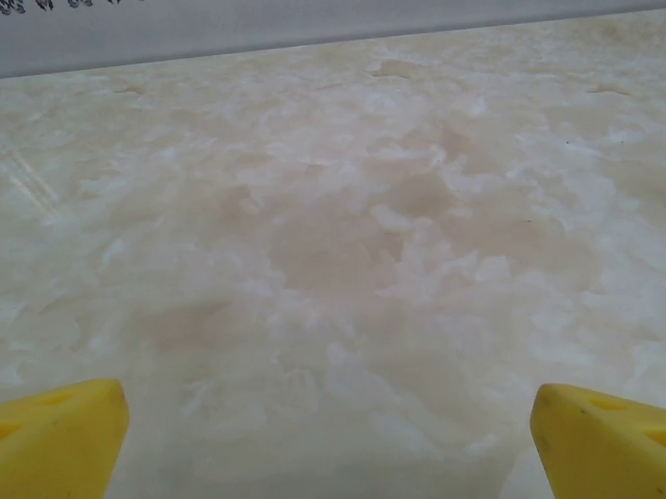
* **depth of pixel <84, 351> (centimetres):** 19.2
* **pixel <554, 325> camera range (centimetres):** 18.4
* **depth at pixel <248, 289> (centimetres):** 20.7
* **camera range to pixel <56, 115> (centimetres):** 31.8
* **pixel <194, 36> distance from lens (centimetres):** 38.2
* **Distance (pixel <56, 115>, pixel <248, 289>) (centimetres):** 24.1
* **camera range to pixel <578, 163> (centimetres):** 24.6
